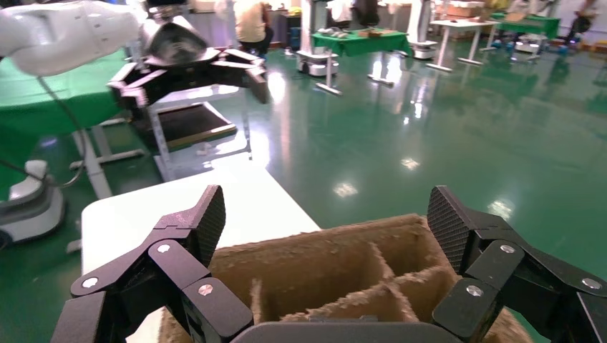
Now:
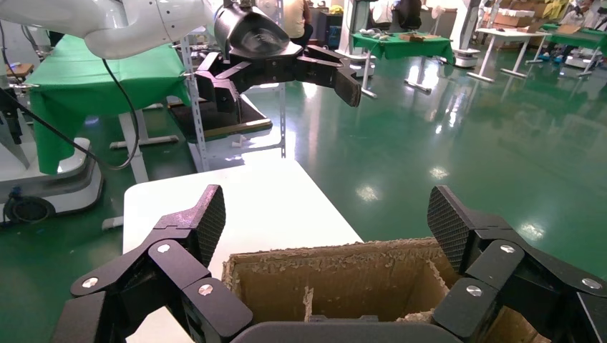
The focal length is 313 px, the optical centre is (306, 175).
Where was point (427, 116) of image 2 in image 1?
[393, 108]
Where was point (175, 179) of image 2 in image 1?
[140, 191]
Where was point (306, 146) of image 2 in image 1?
[277, 148]
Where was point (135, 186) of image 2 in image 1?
[96, 203]
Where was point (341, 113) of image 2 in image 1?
[309, 113]
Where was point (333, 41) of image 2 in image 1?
[295, 43]
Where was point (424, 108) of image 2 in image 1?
[390, 102]
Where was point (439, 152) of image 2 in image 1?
[408, 143]
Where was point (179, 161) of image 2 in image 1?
[146, 175]
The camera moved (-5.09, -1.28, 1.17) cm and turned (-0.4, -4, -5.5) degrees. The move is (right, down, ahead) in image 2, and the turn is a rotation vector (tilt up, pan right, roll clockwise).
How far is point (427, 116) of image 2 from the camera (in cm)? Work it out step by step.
In image 1: (393, 108)
Lens distortion: small
Without the rotation = (393, 108) rotated by (0.4, 4, 5.5) degrees = (424, 114)
Parallax in x = 424 - 427 = -3 px, too small to triangulate
Estimated depth ≈ 366.6 cm
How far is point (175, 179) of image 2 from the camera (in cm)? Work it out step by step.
In image 1: (140, 191)
Lens distortion: small
Without the rotation = (140, 191) rotated by (0.4, 4, 5.5) degrees = (166, 174)
Parallax in x = 166 - 175 = -9 px, too small to triangulate
Estimated depth ≈ 105.5 cm
